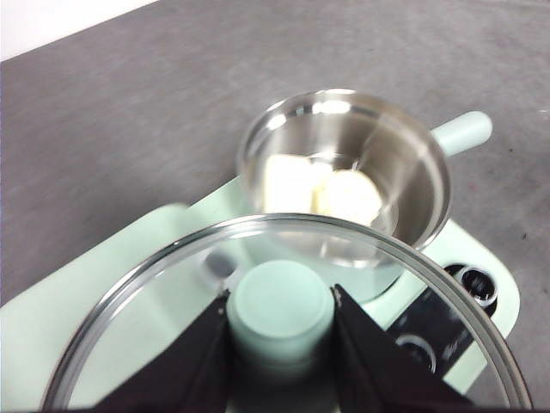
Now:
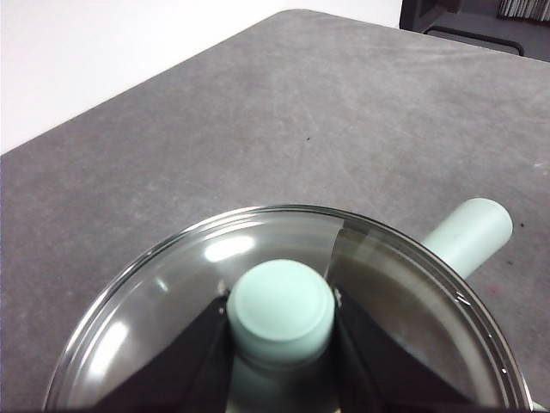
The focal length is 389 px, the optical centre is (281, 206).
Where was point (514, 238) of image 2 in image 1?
[501, 157]
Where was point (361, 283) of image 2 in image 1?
[390, 141]
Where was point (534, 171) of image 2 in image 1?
[538, 115]
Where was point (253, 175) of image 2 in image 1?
[321, 71]
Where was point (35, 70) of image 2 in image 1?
out of view
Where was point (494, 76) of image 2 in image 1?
[541, 29]
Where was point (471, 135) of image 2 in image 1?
[501, 76]
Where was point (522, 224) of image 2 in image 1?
[511, 150]
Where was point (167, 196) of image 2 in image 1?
[255, 73]
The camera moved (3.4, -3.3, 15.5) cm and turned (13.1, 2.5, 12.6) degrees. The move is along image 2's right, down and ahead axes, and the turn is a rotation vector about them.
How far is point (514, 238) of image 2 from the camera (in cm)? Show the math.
In image 1: (501, 157)
Lens distortion: small
With the camera's turn undone = (501, 157) rotated by (-13.1, -2.5, -12.6) degrees = (470, 202)
Parallax in x = 470 - 514 = -44 px
Pixels from centre = 470 - 281 = 189 px
Depth = (focal length · move right - pixels from centre · move ahead) / parallax = (389 · 3.4 - 189 · 15.5) / (-44) = (1322.6 - 2929.5) / (-44) = -1606.9 / (-44) = 36.5 cm
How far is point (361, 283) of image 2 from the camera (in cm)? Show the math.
In image 1: (390, 141)
Lens distortion: small
With the camera's turn undone = (390, 141) rotated by (-13.1, -2.5, -12.6) degrees = (364, 210)
Parallax in y = 210 - 283 = -73 px
Pixels from centre = 210 - 206 = 4 px
Depth = (focal length · move down - pixels from centre · move ahead) / parallax = (389 · (-3.3) - 4 · 15.5) / (-73) = (-1283.7 - 62) / (-73) = -1345.7 / (-73) = 18.4 cm
